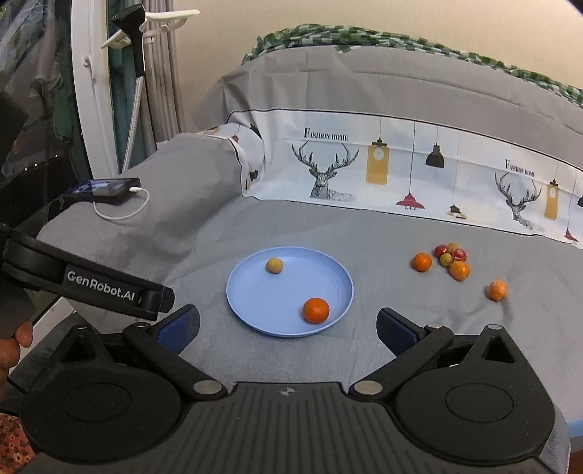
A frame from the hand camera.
Which is more close to camera, the spot at pixel [440, 314] or the spot at pixel [272, 106]? Answer in JSON. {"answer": "spot at pixel [440, 314]"}
What distance separates the spot at pixel [230, 301] from the camera in millimeters? Answer in JSON. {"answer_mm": 387}
Estimate depth: the spot at pixel [163, 212]. [millimeters] Answer in JSON. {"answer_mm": 427}
Could you estimate how far the spot at pixel [254, 79] is from the camera in millimeters? Answer in JSON. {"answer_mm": 718}
i need the depth for the spot at pixel [441, 341]
[millimeters] Answer in JSON. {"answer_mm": 75}
What's the z-distance of the spot at pixel [282, 38] from the camera in millimeters? Answer in JSON. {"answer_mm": 720}
distance the spot at pixel [254, 79] and the spot at pixel [282, 38]
[millimeters] Answer in JSON. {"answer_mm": 200}
